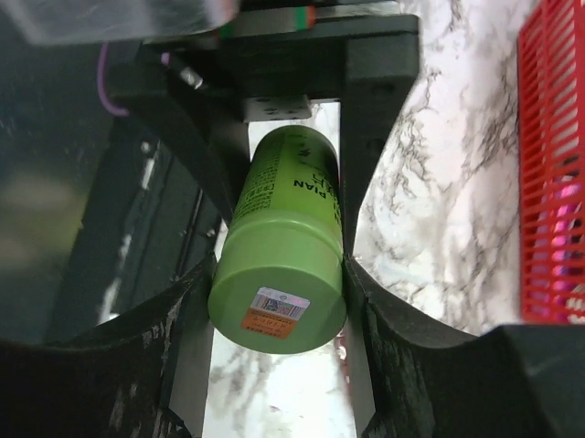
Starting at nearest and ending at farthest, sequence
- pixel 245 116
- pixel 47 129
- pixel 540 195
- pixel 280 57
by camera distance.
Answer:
pixel 280 57
pixel 245 116
pixel 540 195
pixel 47 129

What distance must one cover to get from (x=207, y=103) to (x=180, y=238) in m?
0.302

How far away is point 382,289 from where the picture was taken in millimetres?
107

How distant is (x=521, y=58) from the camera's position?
44.7 centimetres

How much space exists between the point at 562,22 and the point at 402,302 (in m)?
0.438

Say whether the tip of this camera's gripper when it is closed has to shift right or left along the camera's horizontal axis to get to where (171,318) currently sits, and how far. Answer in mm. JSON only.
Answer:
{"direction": "left", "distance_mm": 25}

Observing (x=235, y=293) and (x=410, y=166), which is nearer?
(x=235, y=293)

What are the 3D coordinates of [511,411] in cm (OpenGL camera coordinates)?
(2.3, -2.1, -3.8)

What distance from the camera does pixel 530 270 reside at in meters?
0.400

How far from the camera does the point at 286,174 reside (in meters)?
0.155

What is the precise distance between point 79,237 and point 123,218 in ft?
0.177

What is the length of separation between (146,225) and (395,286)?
298mm

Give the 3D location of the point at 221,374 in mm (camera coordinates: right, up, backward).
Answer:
(-81, -170, -395)

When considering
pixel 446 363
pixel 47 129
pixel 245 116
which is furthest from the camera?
pixel 47 129

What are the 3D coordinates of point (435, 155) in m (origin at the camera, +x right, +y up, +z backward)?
(0.174, 0.081, -0.442)

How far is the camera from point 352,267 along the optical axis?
0.131 metres

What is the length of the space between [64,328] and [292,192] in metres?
0.382

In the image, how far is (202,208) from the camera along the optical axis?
1.402ft

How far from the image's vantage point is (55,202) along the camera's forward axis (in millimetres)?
417

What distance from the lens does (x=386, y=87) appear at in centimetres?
10.8

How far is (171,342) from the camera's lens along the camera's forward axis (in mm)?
90

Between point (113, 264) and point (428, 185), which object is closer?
point (113, 264)

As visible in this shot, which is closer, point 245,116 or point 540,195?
point 245,116

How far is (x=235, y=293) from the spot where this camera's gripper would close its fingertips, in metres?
0.032

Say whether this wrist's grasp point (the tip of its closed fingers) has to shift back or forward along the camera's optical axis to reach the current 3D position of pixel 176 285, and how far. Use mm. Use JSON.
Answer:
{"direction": "back", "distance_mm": 35}

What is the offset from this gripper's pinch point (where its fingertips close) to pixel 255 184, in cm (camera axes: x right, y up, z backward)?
(-1.1, 3.5, -0.8)

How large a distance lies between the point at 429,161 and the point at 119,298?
1.312 ft
